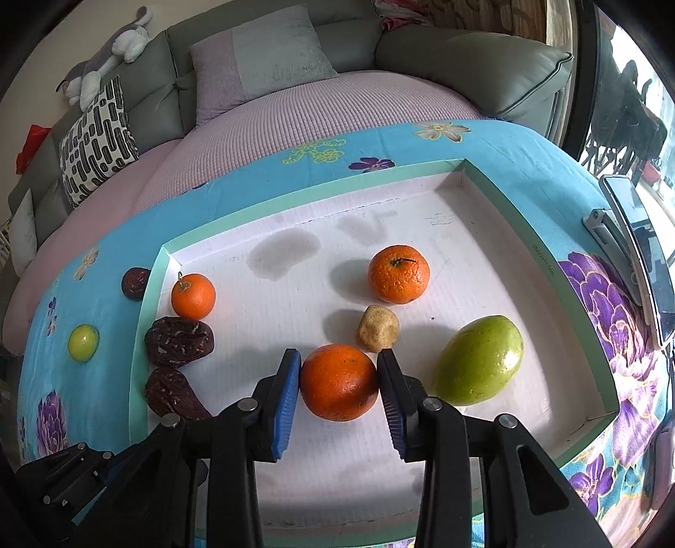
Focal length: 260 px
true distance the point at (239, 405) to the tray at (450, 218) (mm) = 195
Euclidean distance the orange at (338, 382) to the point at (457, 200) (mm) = 184
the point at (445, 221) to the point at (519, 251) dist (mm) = 65
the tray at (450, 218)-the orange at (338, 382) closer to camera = orange
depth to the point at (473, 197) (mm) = 193
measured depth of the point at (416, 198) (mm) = 209
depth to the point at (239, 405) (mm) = 77
